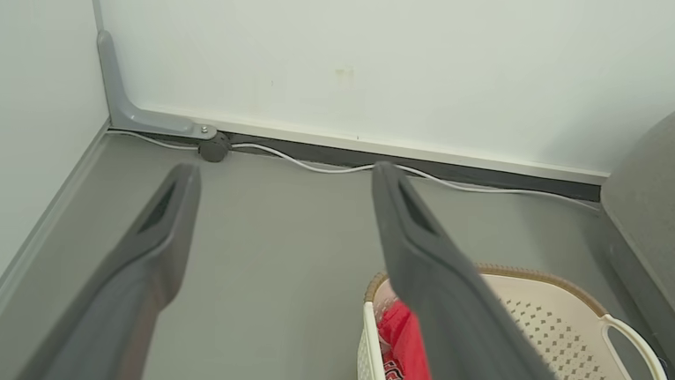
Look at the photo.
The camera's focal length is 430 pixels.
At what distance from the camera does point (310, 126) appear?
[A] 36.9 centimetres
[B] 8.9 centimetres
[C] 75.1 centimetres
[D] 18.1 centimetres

[C] 75.1 centimetres

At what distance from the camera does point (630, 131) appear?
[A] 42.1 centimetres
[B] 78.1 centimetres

[B] 78.1 centimetres

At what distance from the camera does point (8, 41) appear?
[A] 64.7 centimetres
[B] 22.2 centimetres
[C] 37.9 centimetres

[C] 37.9 centimetres

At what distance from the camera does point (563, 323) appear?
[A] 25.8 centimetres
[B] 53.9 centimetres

[B] 53.9 centimetres

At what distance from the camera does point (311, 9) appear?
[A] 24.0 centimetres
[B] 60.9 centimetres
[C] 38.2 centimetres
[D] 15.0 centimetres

[B] 60.9 centimetres

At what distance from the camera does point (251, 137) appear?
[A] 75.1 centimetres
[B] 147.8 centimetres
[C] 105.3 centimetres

[A] 75.1 centimetres

